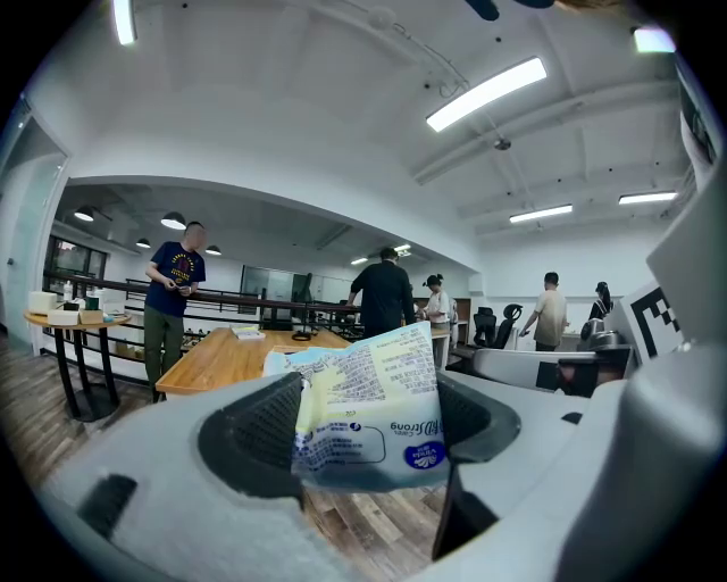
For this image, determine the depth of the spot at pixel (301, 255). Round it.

Its depth is about 648 cm.

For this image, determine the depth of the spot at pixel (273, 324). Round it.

Its depth is about 165 cm.

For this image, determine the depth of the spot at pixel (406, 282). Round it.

Its depth is about 177 cm.

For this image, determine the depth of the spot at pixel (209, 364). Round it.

Its depth is about 54 cm.

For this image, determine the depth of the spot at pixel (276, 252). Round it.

Its depth is about 601 cm.

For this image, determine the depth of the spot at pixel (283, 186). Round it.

Its depth is about 164 cm.

